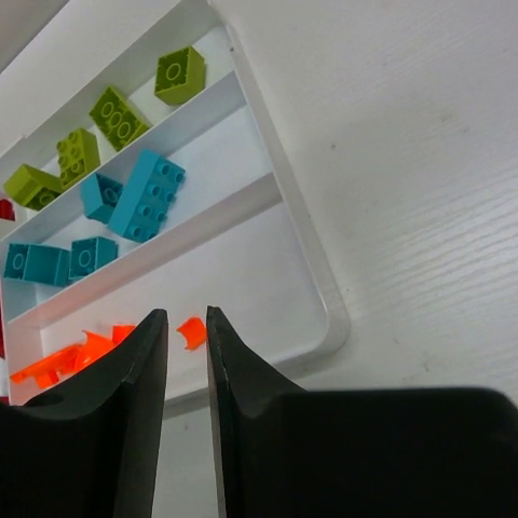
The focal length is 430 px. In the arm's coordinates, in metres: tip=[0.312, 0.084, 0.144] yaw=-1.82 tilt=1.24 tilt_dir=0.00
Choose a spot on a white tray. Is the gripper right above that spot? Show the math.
White tray: pixel (236, 247)
Where the gripper would land: (317, 342)
Offset right in the picture ≈ -0.048 m
Offset up in the picture ≈ 0.065 m
Picture right, in the arm's axes = (cos(yaw), sin(yaw)) = (cos(-1.82), sin(-1.82)) = (-0.247, -0.969)
Picture up, in the arm's axes = (-sin(yaw), cos(yaw)) = (0.969, -0.247)
Move = offset right × picture right + offset up × picture up = -0.048 × (-0.247, -0.969) + 0.065 × (0.969, -0.247) = (0.075, 0.030) m
Goal = tip + move = (0.312, 0.084) + (0.075, 0.030) = (0.387, 0.114) m
Distance to move = √(0.075² + 0.030²) = 0.081 m
Lined up (within 0.02 m)? 0.081 ≥ 0.02, so no
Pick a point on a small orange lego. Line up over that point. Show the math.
Small orange lego: pixel (193, 329)
Where the gripper would land: (317, 342)
Offset right in the picture ≈ -0.083 m
Offset up in the picture ≈ 0.014 m
Picture right, in the arm's axes = (cos(yaw), sin(yaw)) = (cos(-1.82), sin(-1.82)) = (-0.247, -0.969)
Picture up, in the arm's axes = (-sin(yaw), cos(yaw)) = (0.969, -0.247)
Move = offset right × picture right + offset up × picture up = -0.083 × (-0.247, -0.969) + 0.014 × (0.969, -0.247) = (0.034, 0.077) m
Goal = tip + move = (0.312, 0.084) + (0.034, 0.077) = (0.346, 0.161) m
Distance to move = √(0.034² + 0.077²) = 0.084 m
Lined up before the move (within 0.02 m)? 0.084 ≥ 0.02, so no
